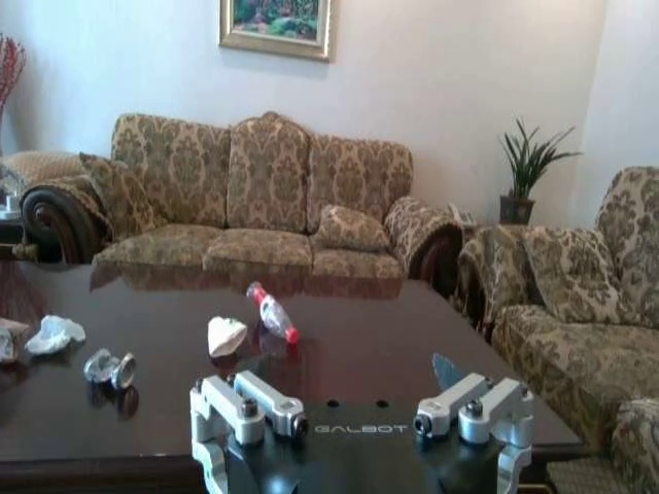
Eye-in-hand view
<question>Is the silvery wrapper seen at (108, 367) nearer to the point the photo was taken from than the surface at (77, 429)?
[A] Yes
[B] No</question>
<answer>[B]</answer>
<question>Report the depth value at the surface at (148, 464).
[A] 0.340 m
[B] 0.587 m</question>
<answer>[B]</answer>
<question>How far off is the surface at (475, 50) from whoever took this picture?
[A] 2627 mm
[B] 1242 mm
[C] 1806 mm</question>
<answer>[A]</answer>
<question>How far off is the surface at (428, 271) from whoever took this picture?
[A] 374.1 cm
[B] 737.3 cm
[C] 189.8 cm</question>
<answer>[C]</answer>
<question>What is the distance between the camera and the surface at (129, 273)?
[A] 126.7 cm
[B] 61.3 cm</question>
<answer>[A]</answer>
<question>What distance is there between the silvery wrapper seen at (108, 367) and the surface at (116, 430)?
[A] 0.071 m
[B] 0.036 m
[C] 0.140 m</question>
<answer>[C]</answer>
